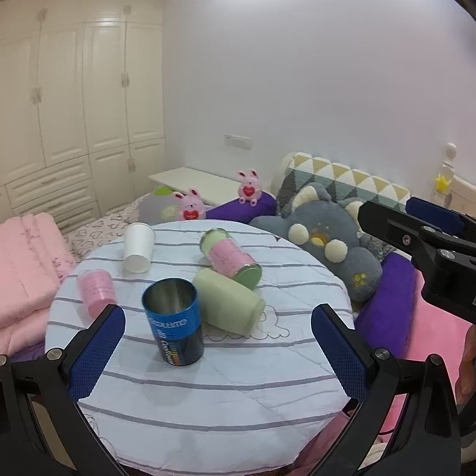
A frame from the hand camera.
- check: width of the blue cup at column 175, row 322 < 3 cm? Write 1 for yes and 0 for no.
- 0
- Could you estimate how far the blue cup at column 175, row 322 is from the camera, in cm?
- 23 cm
